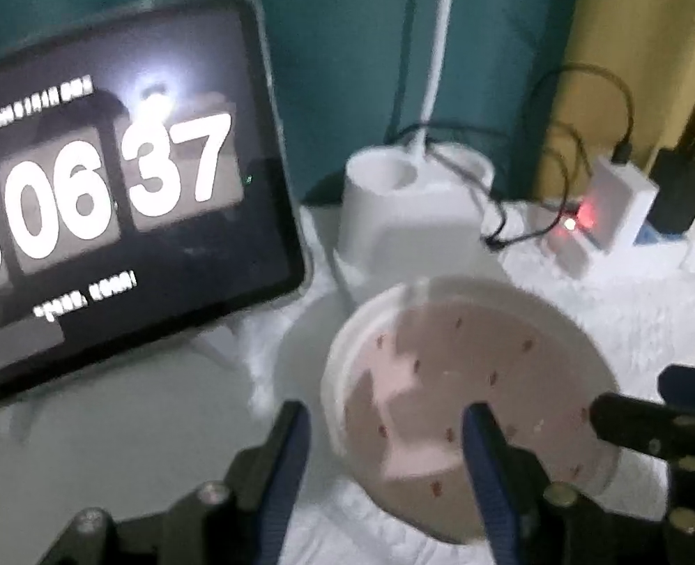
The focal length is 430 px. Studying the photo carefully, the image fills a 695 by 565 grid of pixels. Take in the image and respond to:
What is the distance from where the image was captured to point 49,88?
159 mm

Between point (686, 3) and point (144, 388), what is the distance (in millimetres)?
416

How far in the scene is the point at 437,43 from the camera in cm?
19.3

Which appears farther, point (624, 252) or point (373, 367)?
point (624, 252)

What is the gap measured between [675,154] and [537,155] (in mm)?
121

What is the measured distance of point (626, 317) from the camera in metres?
0.250

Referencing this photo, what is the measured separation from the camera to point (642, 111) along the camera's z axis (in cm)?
25.4

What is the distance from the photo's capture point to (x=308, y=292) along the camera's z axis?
0.846 feet

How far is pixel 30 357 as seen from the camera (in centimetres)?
17.8

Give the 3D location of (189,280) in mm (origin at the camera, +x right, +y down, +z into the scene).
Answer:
(-82, -2, 212)

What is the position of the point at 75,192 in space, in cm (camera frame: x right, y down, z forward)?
(-13.5, -4.6, 17.8)

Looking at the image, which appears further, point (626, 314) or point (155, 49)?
point (626, 314)

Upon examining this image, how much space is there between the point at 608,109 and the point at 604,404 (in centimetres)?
25.2

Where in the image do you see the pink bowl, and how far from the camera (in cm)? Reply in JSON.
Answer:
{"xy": [437, 386], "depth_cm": 20.5}

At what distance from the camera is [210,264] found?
215 mm

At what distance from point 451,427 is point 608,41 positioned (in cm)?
28.2

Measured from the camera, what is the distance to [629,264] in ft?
0.887

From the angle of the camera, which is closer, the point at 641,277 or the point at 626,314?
the point at 626,314
